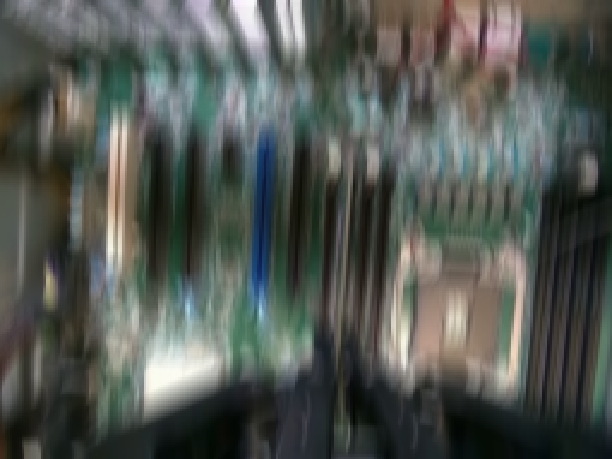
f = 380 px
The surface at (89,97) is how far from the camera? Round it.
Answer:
Approx. 21 centimeters
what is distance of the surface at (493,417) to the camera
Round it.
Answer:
Approx. 9 centimeters
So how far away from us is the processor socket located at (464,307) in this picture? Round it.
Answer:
Approx. 22 centimeters
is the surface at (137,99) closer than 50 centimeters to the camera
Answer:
Yes
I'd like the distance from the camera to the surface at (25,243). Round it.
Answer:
Approx. 20 centimeters
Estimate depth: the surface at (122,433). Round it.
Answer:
Approx. 8 centimeters
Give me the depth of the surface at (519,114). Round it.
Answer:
Approx. 21 centimeters
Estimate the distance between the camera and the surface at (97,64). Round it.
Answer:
Approx. 22 centimeters
